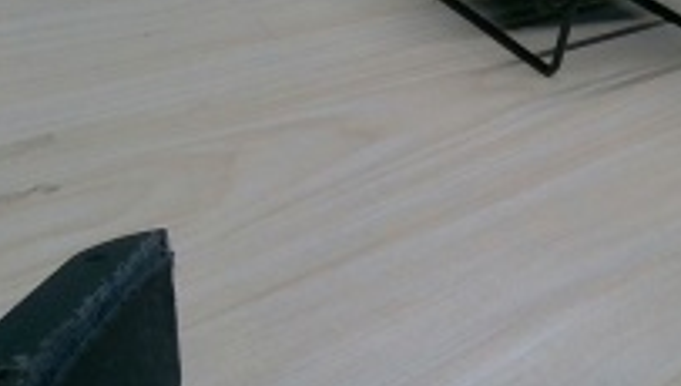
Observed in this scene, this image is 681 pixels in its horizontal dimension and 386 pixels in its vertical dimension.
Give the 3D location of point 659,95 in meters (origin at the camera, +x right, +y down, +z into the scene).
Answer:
(0.142, -0.043, 0.316)

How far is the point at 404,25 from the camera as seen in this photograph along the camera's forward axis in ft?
1.139

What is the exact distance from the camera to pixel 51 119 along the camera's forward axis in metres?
0.275

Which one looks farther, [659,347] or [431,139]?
[431,139]

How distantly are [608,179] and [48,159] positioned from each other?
201mm

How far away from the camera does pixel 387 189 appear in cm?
25.7

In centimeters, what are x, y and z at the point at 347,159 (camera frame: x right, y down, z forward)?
(0.3, -1.2, 26.7)

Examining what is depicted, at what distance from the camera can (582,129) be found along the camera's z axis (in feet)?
0.956

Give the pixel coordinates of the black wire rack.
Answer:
(558, 15)

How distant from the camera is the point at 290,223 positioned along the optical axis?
24.0cm

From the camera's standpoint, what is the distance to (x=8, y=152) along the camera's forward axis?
26.0 cm

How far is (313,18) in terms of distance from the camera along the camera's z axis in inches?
13.66

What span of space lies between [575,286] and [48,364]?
18.6cm

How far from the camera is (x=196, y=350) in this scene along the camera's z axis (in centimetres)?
20.1

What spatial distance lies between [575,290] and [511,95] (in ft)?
0.360

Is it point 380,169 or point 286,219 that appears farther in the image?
point 380,169

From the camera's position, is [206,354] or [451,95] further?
[451,95]

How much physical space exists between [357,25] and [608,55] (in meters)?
0.120
